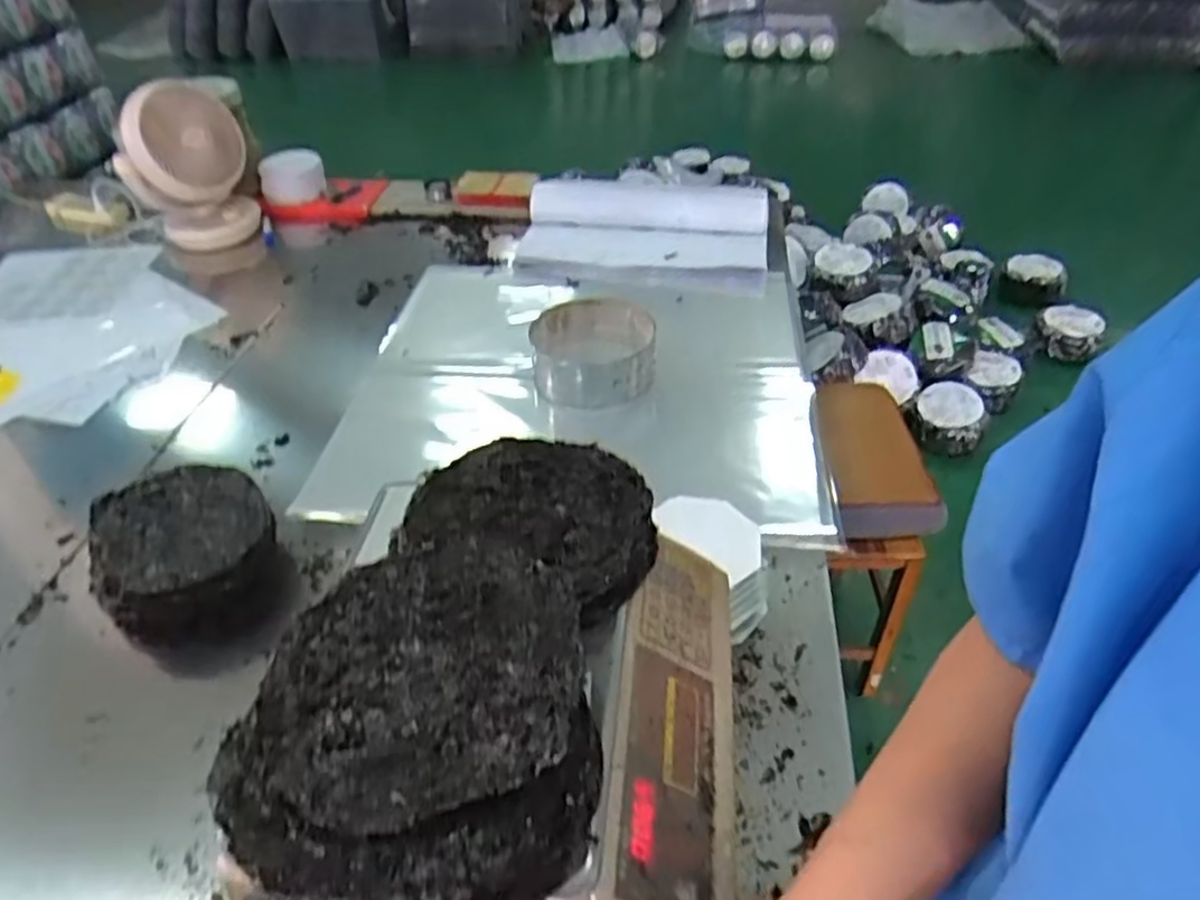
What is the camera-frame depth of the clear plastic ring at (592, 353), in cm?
124.4
